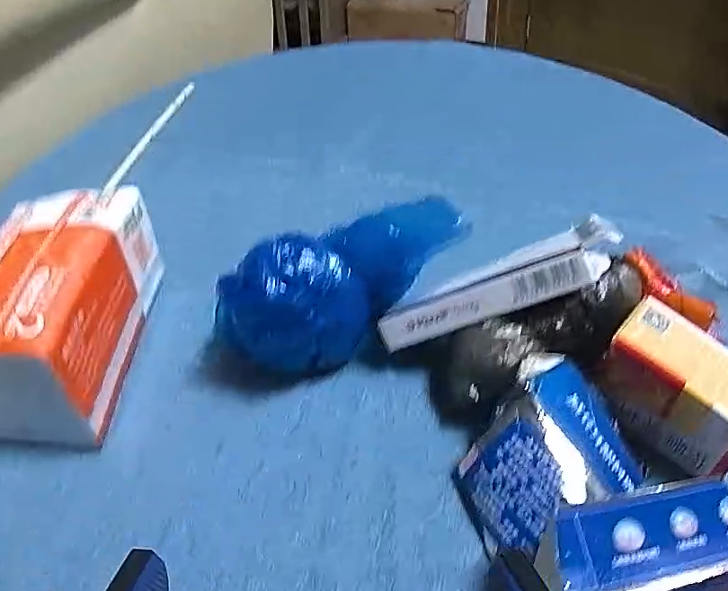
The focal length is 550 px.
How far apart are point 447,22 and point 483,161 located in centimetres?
189.3

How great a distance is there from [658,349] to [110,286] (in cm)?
26.7

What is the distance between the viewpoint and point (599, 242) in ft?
0.789

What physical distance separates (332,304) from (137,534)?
13.3cm

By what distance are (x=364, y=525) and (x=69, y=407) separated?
0.462 ft

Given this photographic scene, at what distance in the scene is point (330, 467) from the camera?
233mm

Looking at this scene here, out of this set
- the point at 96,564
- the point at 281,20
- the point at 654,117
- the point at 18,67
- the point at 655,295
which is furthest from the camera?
the point at 281,20

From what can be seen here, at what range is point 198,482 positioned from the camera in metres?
0.226

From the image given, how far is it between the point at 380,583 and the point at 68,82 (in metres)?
0.601

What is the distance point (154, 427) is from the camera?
0.817 ft

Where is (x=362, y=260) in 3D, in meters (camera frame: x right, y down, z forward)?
(0.000, -0.016, 0.247)

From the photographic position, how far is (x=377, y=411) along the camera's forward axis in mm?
256

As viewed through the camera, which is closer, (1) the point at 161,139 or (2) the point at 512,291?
(2) the point at 512,291

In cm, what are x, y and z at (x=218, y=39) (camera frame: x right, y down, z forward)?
(-21.5, -41.7, 79.0)

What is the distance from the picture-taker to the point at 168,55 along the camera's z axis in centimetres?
68.7

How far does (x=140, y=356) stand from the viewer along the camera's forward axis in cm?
28.6

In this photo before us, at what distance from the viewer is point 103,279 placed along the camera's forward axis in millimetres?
251

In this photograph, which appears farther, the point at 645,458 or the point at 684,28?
the point at 684,28

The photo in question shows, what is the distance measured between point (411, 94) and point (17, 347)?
47.8cm

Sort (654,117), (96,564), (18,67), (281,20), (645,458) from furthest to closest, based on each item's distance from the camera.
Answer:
(281,20)
(654,117)
(18,67)
(645,458)
(96,564)

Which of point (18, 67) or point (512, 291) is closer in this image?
point (512, 291)

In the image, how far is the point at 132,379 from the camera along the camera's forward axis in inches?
10.73

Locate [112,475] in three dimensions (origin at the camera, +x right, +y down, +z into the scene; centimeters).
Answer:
(-11.7, 8.0, 22.8)
